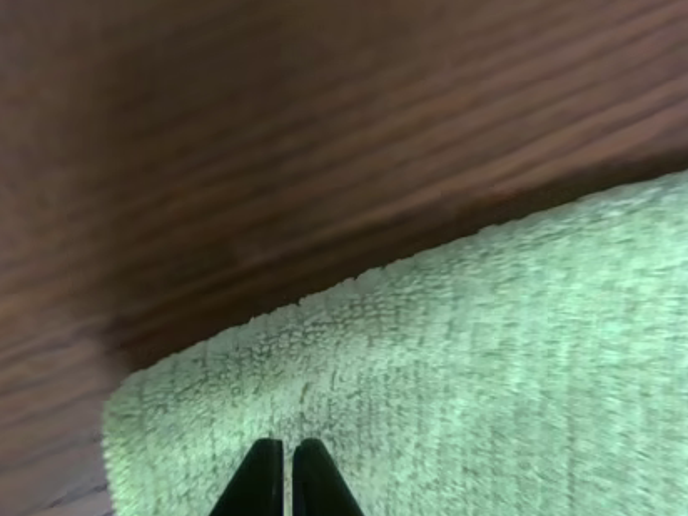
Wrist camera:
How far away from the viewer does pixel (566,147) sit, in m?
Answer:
It's 0.16 m away.
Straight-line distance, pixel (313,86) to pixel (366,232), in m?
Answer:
My estimate is 0.04 m.
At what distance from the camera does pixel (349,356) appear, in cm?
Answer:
Its depth is about 14 cm.
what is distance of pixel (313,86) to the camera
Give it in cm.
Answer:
14 cm.
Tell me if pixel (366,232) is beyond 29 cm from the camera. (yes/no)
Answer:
no
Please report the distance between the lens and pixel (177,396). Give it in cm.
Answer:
Maybe 13 cm.
